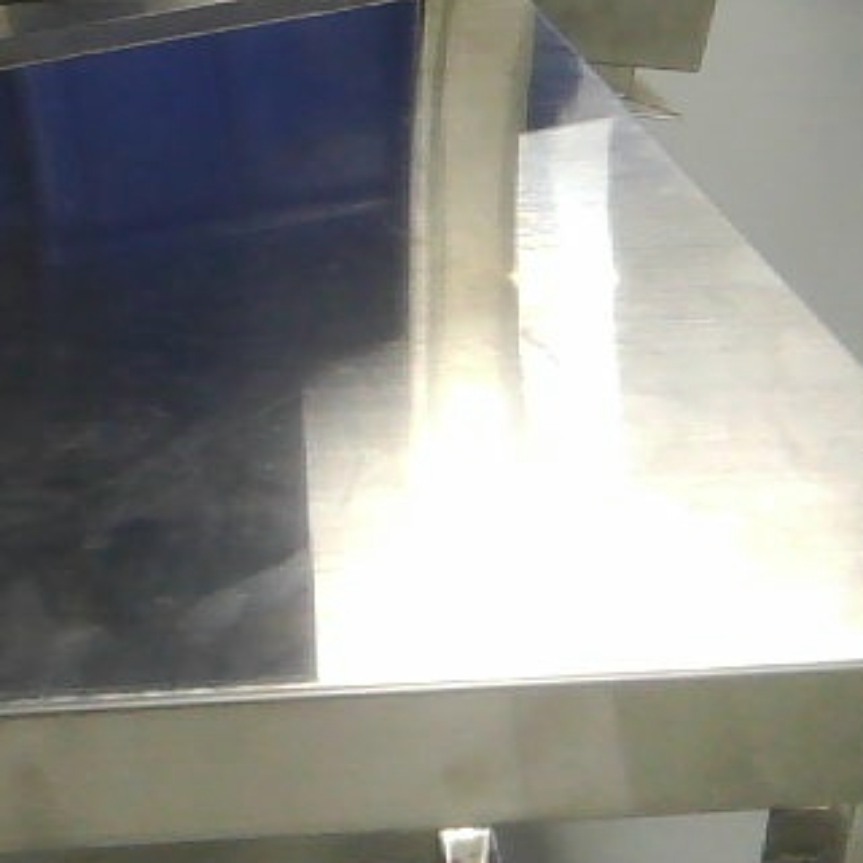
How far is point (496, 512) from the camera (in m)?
0.311
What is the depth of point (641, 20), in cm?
83.9
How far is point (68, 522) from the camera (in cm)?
31.1
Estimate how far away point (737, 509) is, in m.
0.315
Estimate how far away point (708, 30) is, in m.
0.843
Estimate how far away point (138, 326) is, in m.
0.400
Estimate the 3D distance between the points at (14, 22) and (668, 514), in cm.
55.6
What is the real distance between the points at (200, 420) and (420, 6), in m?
0.497
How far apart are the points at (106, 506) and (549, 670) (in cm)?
11.1
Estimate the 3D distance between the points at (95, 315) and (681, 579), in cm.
19.5
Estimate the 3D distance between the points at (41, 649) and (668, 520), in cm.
14.5
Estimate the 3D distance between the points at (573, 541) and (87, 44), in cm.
58.3
